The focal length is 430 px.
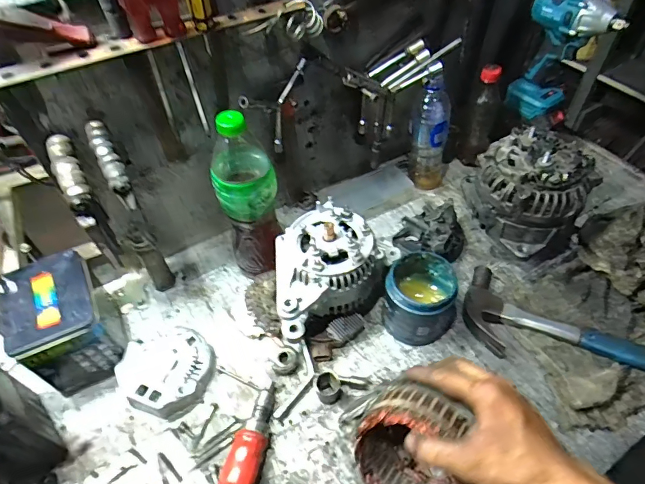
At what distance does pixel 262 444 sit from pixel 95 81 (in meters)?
0.446

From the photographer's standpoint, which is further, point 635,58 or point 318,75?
point 635,58

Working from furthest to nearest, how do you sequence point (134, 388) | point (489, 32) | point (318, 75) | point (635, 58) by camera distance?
point (635, 58)
point (489, 32)
point (318, 75)
point (134, 388)

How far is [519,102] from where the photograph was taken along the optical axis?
78.3cm

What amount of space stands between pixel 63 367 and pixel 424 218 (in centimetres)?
55.7

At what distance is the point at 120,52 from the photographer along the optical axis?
43.4 centimetres

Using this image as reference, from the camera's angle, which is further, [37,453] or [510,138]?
[510,138]

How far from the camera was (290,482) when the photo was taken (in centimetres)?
48.8

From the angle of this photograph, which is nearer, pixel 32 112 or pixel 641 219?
pixel 32 112

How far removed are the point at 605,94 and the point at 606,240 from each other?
1.320 metres

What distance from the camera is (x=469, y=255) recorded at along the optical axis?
69.1 cm

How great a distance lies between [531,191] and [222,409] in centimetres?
49.5

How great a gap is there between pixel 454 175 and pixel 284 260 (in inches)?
17.53

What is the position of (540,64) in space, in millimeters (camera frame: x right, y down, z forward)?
(389, -316, 741)

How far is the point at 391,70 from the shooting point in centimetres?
63.9

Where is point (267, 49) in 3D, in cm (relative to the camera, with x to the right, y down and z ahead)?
(-7.0, -24.9, 55.2)

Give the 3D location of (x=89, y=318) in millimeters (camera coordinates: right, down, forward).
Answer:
(-268, 88, 501)

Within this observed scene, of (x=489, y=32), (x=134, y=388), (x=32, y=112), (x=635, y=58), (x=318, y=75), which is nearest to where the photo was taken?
(x=32, y=112)

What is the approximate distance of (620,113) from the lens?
1.601 m

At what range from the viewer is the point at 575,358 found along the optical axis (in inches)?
21.96

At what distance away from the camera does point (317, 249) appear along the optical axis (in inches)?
20.79

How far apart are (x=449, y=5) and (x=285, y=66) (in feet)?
0.900

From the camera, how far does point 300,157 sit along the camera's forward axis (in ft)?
2.364
